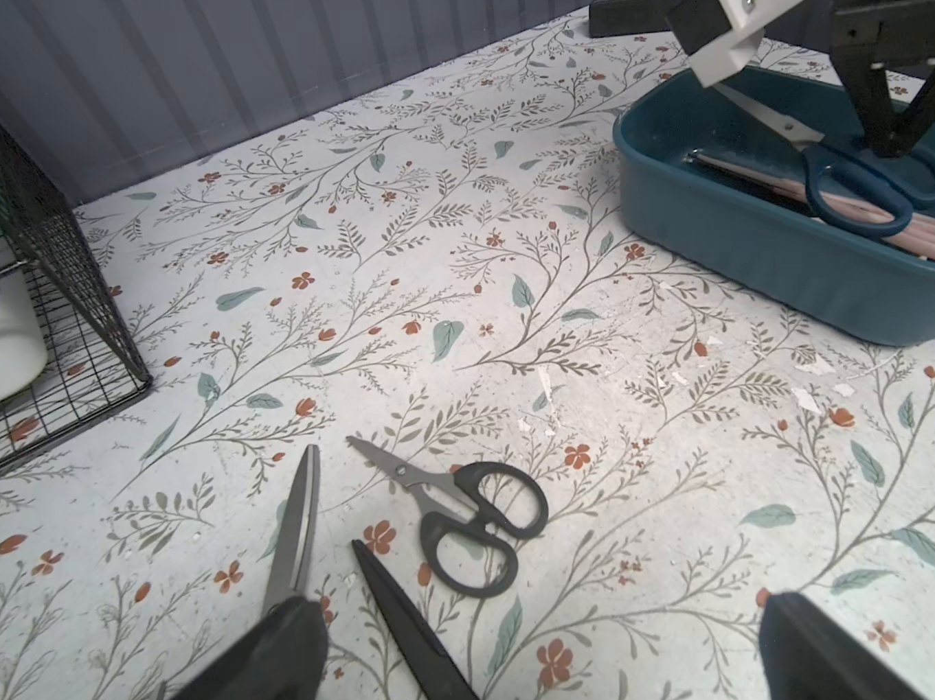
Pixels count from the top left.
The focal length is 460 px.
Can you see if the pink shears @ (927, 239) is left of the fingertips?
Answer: No.
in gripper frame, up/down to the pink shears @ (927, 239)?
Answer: Up: 18mm.
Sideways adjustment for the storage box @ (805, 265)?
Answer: Right: 150mm.
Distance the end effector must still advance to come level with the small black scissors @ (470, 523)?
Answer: About 97mm.
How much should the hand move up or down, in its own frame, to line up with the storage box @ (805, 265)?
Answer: Up: 14mm.
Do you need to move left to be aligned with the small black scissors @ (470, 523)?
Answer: Yes.
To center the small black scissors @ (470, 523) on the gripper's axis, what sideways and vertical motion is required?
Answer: Left: 31mm, down: 75mm.
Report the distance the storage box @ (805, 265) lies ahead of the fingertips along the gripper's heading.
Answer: About 189mm.
